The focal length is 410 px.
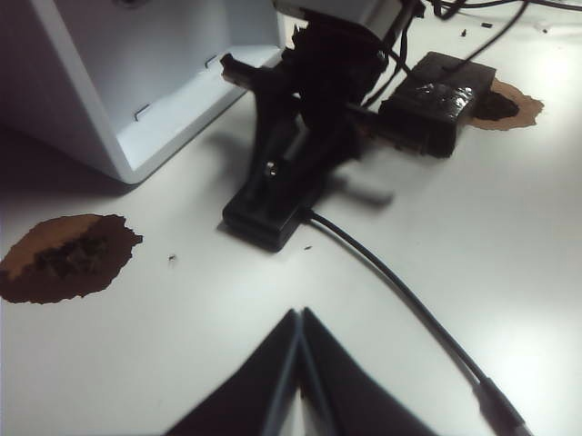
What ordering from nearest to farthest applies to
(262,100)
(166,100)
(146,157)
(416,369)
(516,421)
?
1. (516,421)
2. (416,369)
3. (262,100)
4. (146,157)
5. (166,100)

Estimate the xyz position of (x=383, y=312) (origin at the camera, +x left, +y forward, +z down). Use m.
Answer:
(-0.054, 0.266, 0.060)

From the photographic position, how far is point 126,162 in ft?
1.12

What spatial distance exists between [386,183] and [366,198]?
0.02 meters

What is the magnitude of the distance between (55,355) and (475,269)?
0.934 ft

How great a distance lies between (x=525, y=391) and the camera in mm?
233

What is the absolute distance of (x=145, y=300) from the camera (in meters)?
0.29

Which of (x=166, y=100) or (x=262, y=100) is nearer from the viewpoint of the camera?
(x=262, y=100)

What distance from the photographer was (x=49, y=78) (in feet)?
0.93

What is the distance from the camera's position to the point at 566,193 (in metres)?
0.32

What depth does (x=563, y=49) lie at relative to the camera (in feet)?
1.48

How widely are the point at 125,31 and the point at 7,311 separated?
23.5 cm

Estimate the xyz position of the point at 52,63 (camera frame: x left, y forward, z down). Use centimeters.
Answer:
(16.0, 26.8, -10.1)

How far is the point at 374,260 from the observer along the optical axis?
11.25 inches

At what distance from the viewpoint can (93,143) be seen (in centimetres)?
32.2

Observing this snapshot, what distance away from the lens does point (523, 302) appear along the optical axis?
267mm

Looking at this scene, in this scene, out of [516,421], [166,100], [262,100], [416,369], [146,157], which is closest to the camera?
[516,421]

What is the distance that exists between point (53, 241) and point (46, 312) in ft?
0.22

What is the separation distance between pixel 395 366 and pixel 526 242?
0.14m

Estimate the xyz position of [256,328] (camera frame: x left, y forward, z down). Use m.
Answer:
(0.027, 0.267, 0.071)

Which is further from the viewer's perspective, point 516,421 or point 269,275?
point 269,275

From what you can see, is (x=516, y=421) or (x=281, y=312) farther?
(x=281, y=312)

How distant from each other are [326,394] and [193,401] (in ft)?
0.67
